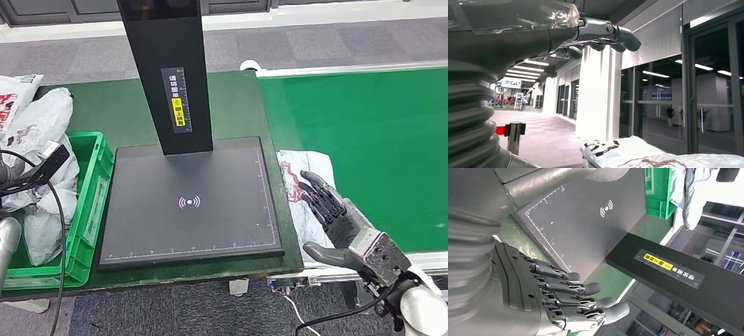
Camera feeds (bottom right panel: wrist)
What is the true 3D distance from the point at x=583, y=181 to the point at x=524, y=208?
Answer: The actual distance between the point at x=583, y=181 and the point at x=524, y=208 is close to 13.4 cm.
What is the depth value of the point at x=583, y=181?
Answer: From where the picture was taken, the point at x=583, y=181 is about 30.9 cm away.
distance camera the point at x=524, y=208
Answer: Looking through the camera, the point at x=524, y=208 is about 24.7 cm away.
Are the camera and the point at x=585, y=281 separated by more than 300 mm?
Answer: yep
